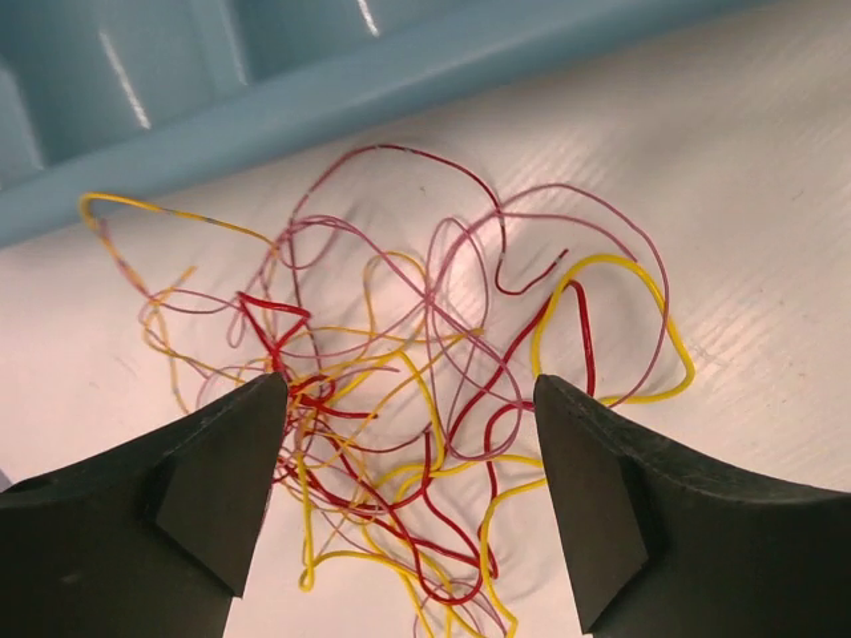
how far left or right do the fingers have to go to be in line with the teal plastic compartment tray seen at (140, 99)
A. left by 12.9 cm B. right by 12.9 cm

A

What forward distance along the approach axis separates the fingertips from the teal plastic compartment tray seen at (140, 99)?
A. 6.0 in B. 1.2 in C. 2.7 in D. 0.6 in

A

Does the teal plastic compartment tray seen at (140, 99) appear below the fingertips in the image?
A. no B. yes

A

